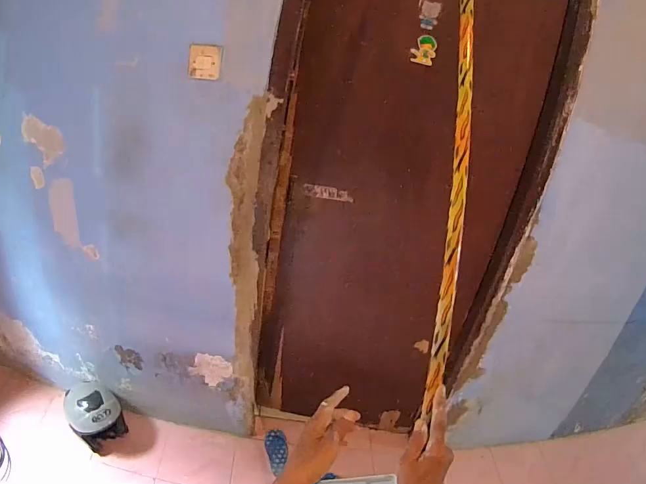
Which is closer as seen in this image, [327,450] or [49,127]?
[327,450]

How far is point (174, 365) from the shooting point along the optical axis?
1.377 metres

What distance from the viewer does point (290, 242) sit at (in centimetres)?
136.4

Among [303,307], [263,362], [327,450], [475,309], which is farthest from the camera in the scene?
[263,362]

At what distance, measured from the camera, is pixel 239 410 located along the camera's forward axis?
1.510m

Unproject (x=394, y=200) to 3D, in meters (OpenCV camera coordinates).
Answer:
(0.218, -0.127, 1.230)

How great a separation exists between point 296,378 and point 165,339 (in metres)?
0.579

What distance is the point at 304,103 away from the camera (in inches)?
45.00

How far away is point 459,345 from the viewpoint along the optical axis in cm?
137.9

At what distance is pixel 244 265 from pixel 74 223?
0.590 m

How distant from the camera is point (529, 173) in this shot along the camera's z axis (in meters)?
1.066

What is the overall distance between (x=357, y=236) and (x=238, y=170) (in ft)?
1.499

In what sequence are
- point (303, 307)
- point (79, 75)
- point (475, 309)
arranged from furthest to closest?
point (303, 307), point (475, 309), point (79, 75)

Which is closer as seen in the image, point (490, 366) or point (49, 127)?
point (49, 127)

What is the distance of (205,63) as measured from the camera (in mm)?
902

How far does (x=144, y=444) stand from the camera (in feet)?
4.575

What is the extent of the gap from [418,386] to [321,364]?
0.404m

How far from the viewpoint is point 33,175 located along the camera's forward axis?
102.1cm

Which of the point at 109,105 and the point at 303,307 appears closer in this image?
the point at 109,105

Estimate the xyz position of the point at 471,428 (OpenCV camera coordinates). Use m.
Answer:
(0.627, 0.831, 1.561)

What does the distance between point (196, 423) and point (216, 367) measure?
1.236 feet

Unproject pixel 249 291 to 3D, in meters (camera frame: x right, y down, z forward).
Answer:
(-0.225, 0.153, 1.226)

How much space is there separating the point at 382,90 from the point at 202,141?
1.713 feet
